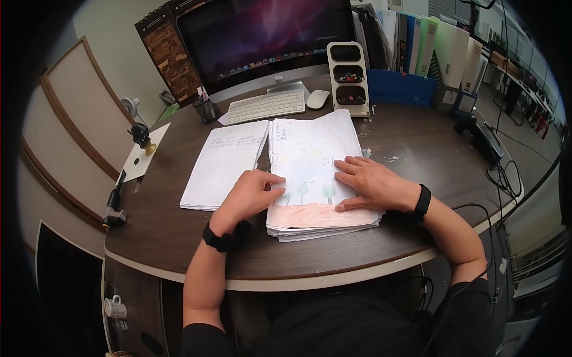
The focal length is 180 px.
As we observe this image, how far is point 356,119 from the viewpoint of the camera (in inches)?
19.36

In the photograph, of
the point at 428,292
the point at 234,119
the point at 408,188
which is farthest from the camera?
the point at 234,119

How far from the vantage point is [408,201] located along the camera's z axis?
0.829ft

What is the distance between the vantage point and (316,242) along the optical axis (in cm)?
32.9

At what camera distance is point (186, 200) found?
0.418 metres

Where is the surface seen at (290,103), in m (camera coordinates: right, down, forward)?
(-0.016, -0.261, 0.555)

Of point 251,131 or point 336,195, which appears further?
point 251,131

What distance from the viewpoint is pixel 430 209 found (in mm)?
235

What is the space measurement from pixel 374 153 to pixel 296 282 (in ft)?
1.114

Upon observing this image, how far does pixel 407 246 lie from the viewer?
289 mm

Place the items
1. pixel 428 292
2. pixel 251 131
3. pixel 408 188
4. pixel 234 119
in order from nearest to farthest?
pixel 408 188, pixel 428 292, pixel 251 131, pixel 234 119

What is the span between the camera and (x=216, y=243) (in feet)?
0.861

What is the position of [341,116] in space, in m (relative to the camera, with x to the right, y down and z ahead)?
(0.118, -0.173, 0.436)

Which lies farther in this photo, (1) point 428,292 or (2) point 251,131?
(2) point 251,131

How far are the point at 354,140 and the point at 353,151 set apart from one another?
29mm

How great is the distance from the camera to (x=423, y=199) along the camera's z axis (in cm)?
24.3

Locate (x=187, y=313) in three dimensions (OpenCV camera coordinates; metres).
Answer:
(-0.211, 0.254, 0.243)

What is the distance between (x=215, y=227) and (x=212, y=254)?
4.8cm

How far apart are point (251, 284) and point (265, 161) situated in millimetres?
296

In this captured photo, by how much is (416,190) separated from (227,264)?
0.378 meters

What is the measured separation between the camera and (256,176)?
30.0cm

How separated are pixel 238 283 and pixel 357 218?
263mm
